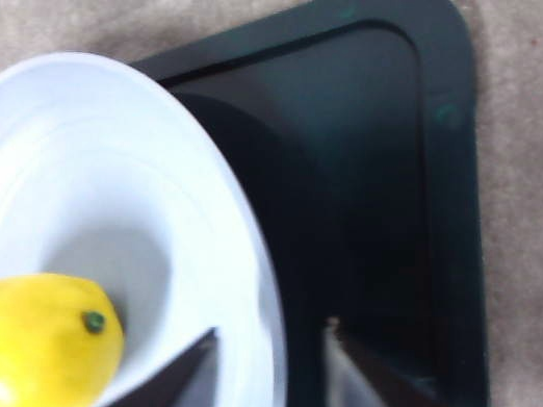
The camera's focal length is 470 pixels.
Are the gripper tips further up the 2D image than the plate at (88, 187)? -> no
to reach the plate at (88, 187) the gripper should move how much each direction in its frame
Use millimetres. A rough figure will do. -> left by 71, up by 29, forward by 70
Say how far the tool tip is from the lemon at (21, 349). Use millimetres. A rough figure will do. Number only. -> 74
